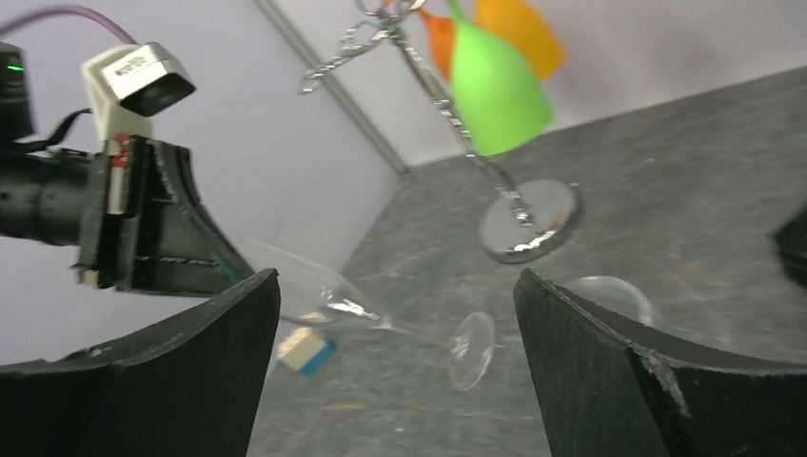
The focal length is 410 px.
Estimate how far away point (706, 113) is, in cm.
51.5
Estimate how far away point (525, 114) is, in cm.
36.8
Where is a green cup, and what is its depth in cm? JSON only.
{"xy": [500, 99], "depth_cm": 36.2}
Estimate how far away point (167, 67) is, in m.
0.257
